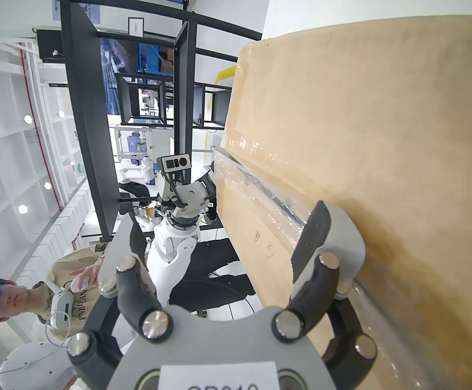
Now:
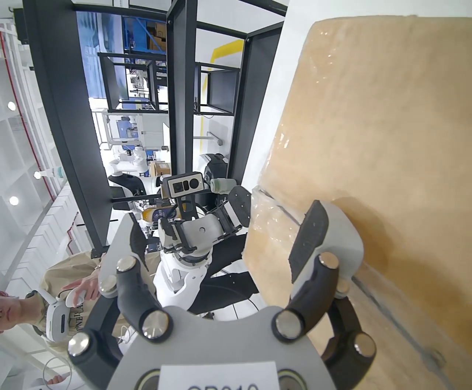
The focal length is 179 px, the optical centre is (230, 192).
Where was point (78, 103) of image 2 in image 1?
[98, 115]
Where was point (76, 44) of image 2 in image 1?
[100, 67]
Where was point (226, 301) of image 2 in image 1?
[223, 300]
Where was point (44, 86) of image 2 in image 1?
[74, 98]
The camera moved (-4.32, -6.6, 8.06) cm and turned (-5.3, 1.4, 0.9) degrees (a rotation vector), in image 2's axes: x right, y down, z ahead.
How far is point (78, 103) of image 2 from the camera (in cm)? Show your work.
Same point in image 1: (98, 115)
Lens distortion: too large to triangulate
Depth by eye ≈ 51.1 cm
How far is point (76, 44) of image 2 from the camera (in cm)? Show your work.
Same point in image 1: (100, 67)
Lens distortion: too large to triangulate
Depth by eye ≈ 50.3 cm
